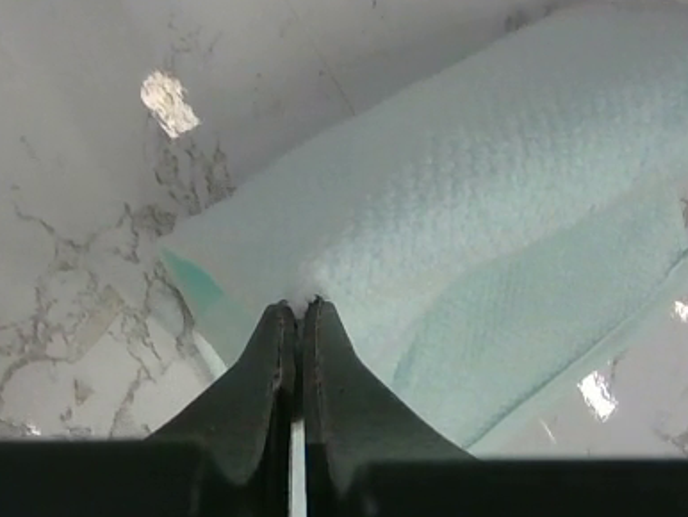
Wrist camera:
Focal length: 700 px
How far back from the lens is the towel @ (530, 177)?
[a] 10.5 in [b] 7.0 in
[b] 7.0 in
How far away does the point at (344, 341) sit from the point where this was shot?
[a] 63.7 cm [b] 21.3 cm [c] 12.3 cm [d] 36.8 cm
[c] 12.3 cm
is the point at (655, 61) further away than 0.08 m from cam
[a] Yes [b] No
[a] Yes
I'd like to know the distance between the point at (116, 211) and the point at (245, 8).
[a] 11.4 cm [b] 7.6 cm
[b] 7.6 cm
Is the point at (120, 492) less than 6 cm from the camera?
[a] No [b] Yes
[b] Yes
